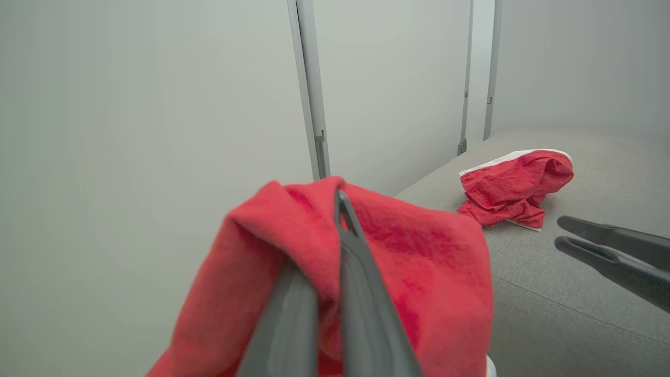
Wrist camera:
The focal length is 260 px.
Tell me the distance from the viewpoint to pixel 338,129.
approximately 0.789 metres

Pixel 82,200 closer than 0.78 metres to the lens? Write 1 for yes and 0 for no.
1

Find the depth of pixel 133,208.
approximately 0.450 metres

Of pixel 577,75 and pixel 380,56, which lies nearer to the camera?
pixel 380,56

